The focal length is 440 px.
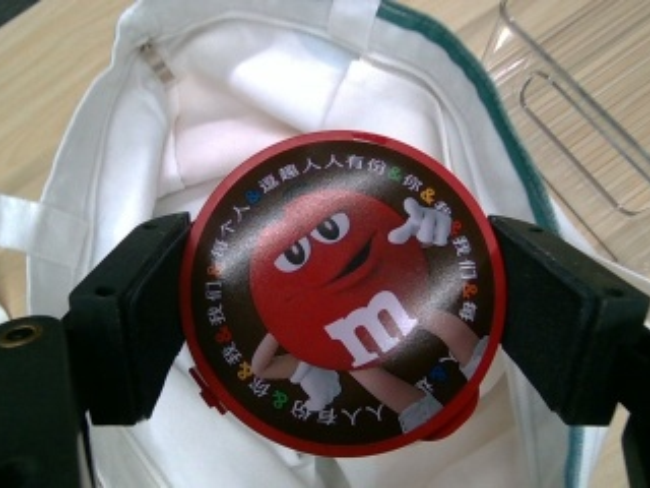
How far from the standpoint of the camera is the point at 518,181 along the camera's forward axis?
0.612 feet

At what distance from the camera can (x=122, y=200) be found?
234 millimetres

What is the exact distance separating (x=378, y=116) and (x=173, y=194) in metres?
0.14

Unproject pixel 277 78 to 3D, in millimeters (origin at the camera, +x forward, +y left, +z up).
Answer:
(252, 28, 95)

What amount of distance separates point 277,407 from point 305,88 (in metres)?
0.21

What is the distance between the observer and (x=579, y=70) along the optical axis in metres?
0.28

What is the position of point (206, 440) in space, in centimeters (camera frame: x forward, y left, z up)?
(20.0, 5.5, -9.0)

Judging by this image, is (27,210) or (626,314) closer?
(626,314)

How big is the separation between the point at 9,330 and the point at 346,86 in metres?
0.21

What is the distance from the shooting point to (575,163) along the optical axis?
0.889ft

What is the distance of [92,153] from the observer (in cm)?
22.1

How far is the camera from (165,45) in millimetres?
246

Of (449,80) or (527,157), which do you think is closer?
(527,157)

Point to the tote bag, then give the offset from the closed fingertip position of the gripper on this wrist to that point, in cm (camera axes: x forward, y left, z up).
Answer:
[214,92], offset (16.5, 7.6, 9.8)

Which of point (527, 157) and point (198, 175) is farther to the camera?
point (198, 175)

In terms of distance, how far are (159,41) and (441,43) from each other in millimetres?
151

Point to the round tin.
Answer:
(342,295)

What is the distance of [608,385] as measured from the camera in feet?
0.24

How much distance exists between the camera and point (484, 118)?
0.666 feet
